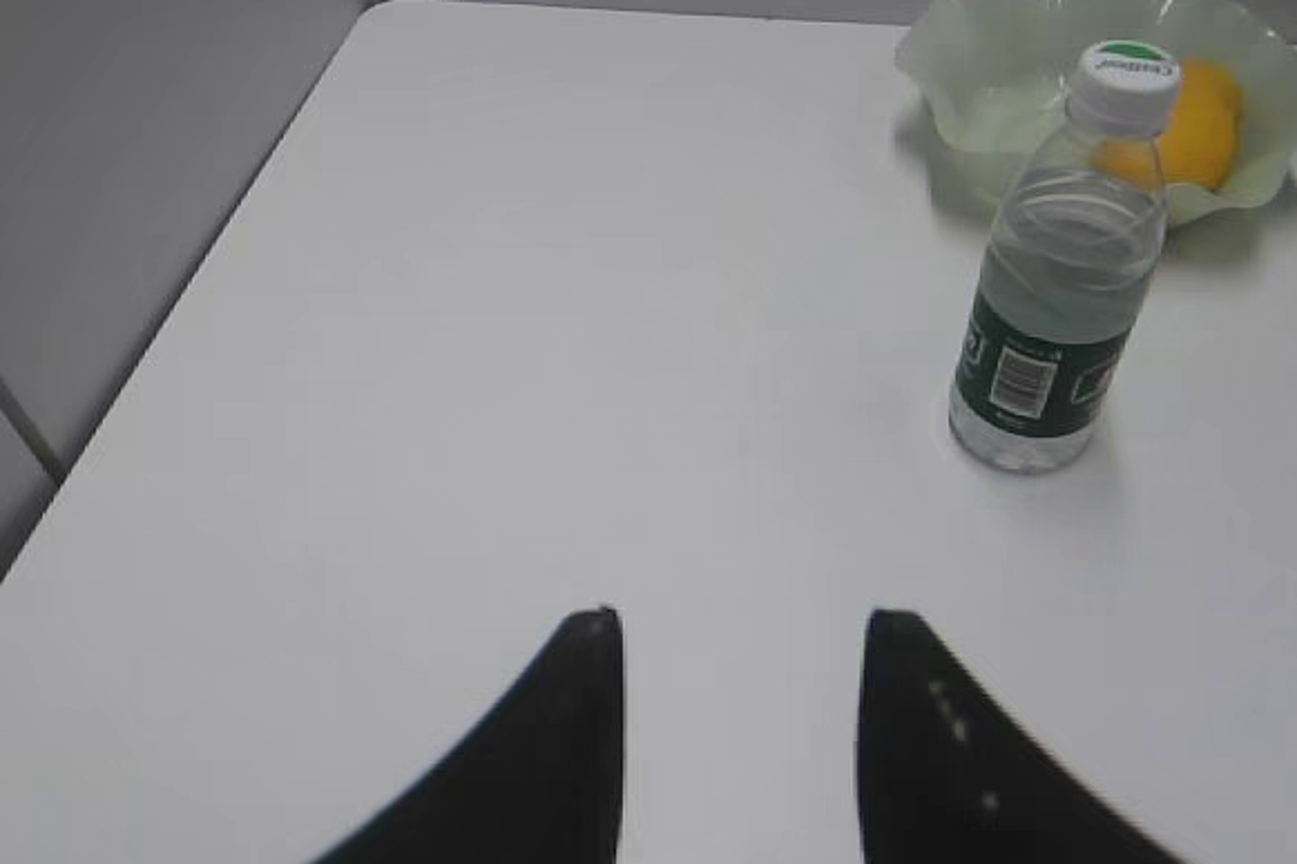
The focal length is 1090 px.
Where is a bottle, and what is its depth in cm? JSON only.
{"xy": [1079, 231], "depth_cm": 37.2}
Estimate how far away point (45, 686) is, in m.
0.384
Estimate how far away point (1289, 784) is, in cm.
36.4
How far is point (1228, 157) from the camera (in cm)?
54.6
